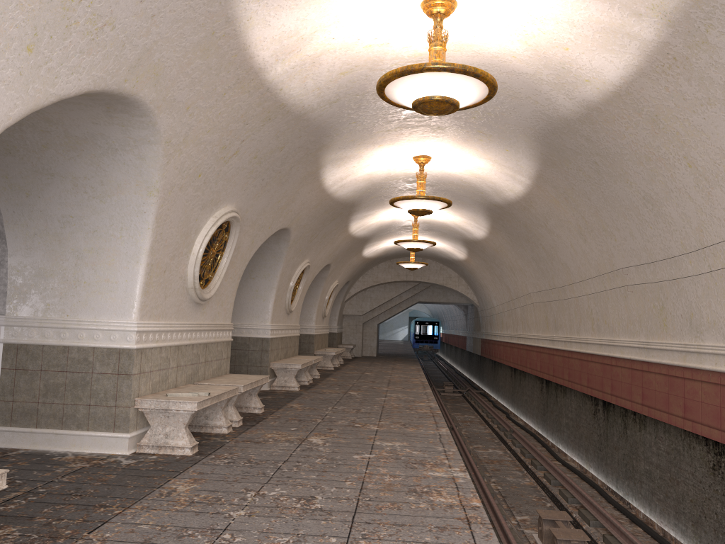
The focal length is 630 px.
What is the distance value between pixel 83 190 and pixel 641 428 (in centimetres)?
729

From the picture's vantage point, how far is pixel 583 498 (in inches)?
327

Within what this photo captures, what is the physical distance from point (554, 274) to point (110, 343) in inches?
333

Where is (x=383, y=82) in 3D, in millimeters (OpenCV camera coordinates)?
(169, -1531, 5076)

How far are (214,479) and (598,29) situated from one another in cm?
476

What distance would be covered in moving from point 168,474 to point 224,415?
2.08 m

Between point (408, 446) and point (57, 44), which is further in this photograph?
point (408, 446)

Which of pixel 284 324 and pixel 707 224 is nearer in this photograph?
pixel 707 224

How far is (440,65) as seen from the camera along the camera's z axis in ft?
15.6

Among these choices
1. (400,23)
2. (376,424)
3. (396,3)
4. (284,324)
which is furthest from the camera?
(284,324)

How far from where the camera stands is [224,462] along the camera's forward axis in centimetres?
565

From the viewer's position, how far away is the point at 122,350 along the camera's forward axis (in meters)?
5.90

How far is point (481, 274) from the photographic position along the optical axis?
19.7 meters

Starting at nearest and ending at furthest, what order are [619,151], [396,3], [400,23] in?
[396,3] → [400,23] → [619,151]

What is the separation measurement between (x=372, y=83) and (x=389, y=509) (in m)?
4.48

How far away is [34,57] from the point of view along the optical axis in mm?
3482

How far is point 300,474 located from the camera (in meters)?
5.32

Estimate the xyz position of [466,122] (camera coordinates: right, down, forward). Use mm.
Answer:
(1367, -1950, 8217)

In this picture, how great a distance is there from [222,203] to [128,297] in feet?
5.83

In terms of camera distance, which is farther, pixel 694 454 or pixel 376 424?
pixel 376 424

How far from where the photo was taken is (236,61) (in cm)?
520

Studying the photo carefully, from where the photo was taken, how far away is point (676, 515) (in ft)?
23.5

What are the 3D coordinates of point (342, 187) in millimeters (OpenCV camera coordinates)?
(-347, -1455, 10795)
